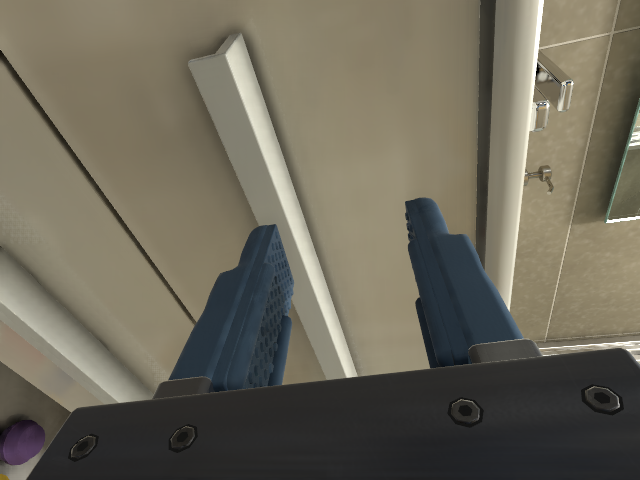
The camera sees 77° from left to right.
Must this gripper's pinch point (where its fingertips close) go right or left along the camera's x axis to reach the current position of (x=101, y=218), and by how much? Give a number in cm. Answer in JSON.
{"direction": "left", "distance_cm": 15.1}

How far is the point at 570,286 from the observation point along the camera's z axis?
899 millimetres

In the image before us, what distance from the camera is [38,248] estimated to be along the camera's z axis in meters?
0.281

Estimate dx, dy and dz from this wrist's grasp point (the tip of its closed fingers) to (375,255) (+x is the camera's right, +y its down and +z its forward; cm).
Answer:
(2.7, 0.9, 11.3)

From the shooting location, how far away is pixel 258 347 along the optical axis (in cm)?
11.0

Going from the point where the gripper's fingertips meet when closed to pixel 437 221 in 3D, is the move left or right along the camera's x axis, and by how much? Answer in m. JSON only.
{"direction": "right", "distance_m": 0.027}

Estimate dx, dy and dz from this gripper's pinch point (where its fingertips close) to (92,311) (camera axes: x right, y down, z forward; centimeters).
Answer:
(-19.6, 5.7, 17.4)

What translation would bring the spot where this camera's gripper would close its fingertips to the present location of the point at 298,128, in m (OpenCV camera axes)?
(-0.021, -0.060, 0.055)

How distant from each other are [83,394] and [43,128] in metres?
0.327

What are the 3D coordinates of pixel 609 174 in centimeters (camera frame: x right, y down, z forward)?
(51.0, -11.5, 70.6)

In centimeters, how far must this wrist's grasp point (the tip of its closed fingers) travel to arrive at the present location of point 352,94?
8.4

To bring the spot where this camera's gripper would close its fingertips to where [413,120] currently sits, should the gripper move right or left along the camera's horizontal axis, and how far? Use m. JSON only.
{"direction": "right", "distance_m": 0.037}

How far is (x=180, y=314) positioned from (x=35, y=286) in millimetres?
108

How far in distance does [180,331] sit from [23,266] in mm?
124

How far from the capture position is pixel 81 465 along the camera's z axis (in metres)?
0.063

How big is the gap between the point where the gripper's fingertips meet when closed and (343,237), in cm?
10.4

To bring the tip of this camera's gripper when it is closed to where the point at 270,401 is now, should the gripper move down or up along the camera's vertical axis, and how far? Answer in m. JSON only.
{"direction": "down", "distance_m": 0.025}

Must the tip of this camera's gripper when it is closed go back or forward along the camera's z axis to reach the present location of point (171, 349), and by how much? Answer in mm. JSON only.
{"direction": "forward", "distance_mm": 205}

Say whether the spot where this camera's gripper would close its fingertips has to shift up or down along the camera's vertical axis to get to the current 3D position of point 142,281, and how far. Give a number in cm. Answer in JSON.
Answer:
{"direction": "down", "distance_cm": 2.9}

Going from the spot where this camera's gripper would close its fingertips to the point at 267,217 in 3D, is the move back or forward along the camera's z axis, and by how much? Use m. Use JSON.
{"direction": "forward", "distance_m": 0.057}
